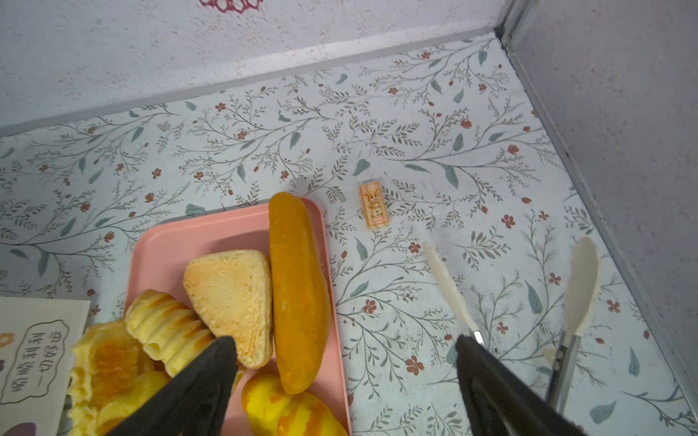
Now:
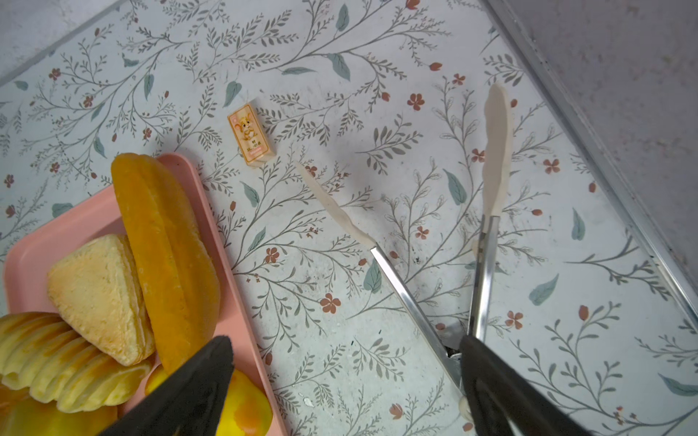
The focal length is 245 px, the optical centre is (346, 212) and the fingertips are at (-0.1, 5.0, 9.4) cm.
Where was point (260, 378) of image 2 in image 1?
[346, 416]
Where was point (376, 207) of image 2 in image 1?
[465, 294]
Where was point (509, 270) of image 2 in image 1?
[573, 384]
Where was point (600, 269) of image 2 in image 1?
[652, 407]
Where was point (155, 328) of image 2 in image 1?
[281, 342]
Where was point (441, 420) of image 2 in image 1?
out of view
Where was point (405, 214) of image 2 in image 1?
[489, 307]
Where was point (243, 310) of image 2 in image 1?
[338, 347]
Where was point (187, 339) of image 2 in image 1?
[313, 361]
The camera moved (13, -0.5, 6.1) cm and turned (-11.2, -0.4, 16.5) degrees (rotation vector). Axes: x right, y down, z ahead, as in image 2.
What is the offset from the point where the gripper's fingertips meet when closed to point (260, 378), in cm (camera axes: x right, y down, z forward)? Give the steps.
In image 1: (346, 416)
Lens distortion: small
Without the rotation = (346, 416) rotated by (11.2, 0.4, -16.5) degrees = (392, 339)
Parallax in x = 392 − 260 = 132 px
Pixels from centre = 392 − 346 = 46 px
Depth = (focal length × move right − pixels from centre × move ahead) / parallax = (245 × 13 − 46 × 6.1) / 132 = (3185 − 280.6) / 132 = 2904.4 / 132 = 22.0 cm
Right of the camera ≈ -7.7 cm
Down from the camera ≈ 14.0 cm
Offset = (right, down, depth) − fingertips = (-7.7, 14.0, 22.0) − (-0.1, 5.0, 9.4) = (-7.6, 9.0, 12.6) cm
If I closed now, would that point be between the fingertips? no
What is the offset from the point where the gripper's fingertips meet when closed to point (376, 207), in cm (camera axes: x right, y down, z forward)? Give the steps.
In image 1: (465, 294)
Lens distortion: small
Without the rotation = (465, 294) rotated by (11.2, 0.4, -16.5) degrees = (475, 209)
Parallax in x = 475 − 376 = 99 px
Pixels from centre = 475 − 346 = 129 px
Depth = (focal length × move right − pixels from centre × move ahead) / parallax = (245 × 13 − 129 × 6.1) / 99 = (3185 − 786.9) / 99 = 2398.1 / 99 = 24.2 cm
Right of the camera = (x − centre x) × depth / focal length = (376 − 346) × 24.2 / 245 = 3.0 cm
Down from the camera = (y − centre y) × depth / focal length = (207 − 212) × 24.2 / 245 = -0.5 cm
Offset = (right, down, depth) − fingertips = (3.0, -0.5, 24.2) − (-0.1, 5.0, 9.4) = (3.1, -5.5, 14.8) cm
If I closed now, would that point be between the fingertips? no
